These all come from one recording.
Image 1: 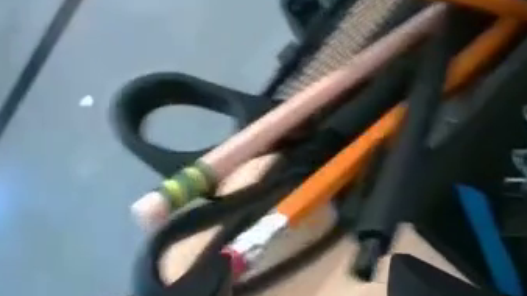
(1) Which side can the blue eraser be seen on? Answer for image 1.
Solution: Right.
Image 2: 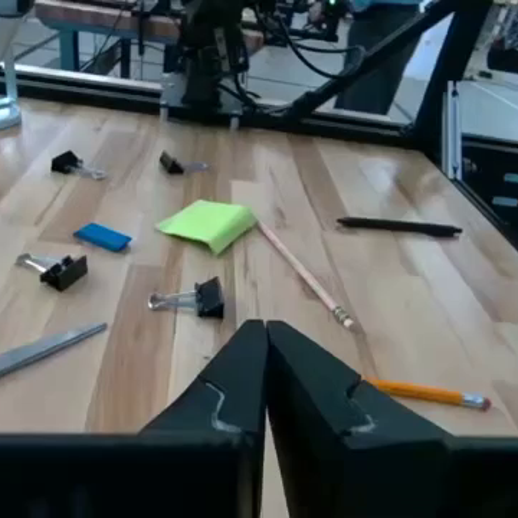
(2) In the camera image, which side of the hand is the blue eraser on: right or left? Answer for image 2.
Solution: Left.
